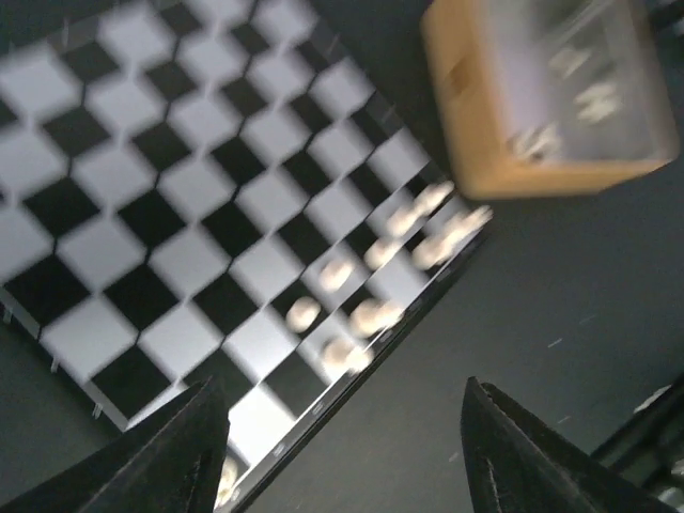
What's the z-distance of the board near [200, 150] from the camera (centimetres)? 25.5 centimetres
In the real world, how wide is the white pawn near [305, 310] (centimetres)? 2.2 centimetres
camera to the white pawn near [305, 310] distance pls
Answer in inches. 9.9 inches
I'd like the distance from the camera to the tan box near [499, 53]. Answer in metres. 0.382 metres
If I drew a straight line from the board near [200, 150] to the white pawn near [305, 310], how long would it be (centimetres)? 11.7 centimetres
